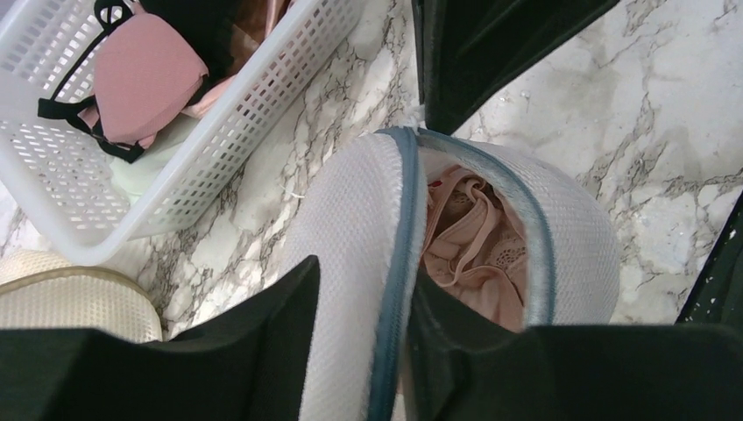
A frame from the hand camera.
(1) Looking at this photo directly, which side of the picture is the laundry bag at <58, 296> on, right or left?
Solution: left
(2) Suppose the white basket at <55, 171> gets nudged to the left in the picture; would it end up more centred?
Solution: no
